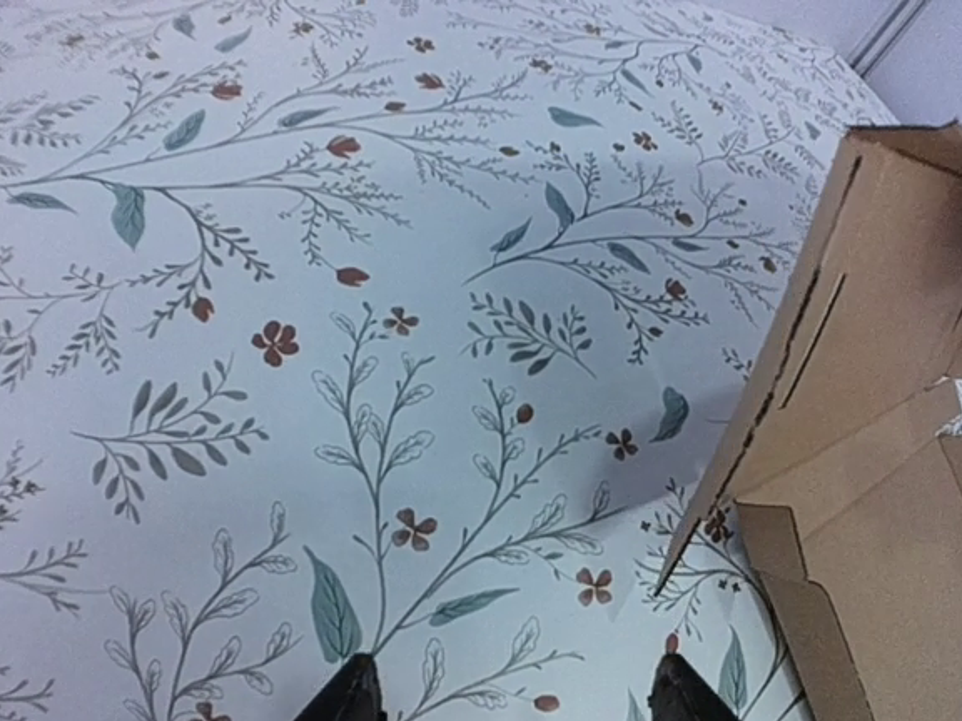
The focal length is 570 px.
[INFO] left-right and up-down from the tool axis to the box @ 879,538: right by 17.3 cm / down by 7.3 cm
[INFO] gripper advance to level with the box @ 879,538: 11.7 cm
